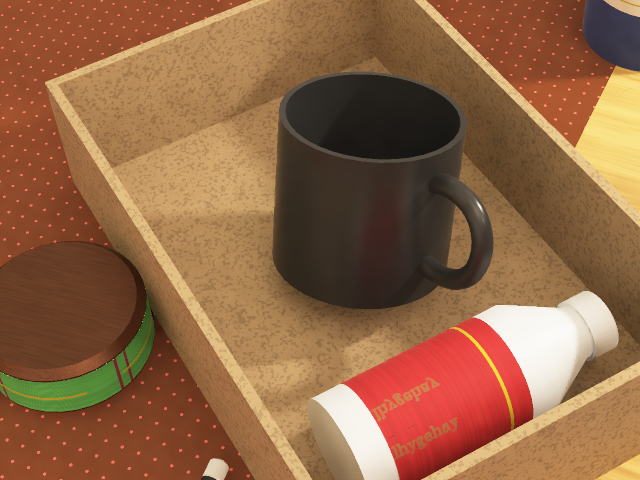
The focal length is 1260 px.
* **the bottle at column 458, row 389 depth value:** 540 mm
* **est. distance the bottle at column 458, row 389 to the can at column 71, row 326:** 188 mm
* **z offset the can at column 71, row 326 from the point at column 619, row 386:** 83 mm
* **point-to-point distance the point at column 334, row 69–the mug at column 372, row 205:** 195 mm
* **the mug at column 372, row 205 range from camera:** 572 mm
